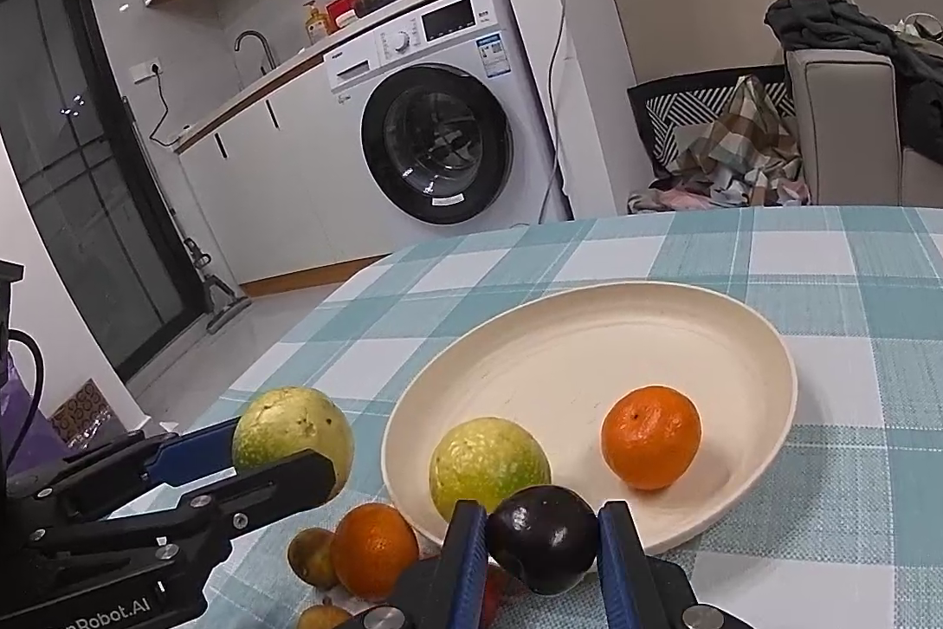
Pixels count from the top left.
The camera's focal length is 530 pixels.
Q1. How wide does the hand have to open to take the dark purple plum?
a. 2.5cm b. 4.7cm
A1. a

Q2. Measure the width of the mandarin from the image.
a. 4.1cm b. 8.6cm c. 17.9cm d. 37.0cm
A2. a

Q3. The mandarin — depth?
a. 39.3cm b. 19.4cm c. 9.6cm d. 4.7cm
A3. b

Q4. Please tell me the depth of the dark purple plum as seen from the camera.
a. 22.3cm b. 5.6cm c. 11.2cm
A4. c

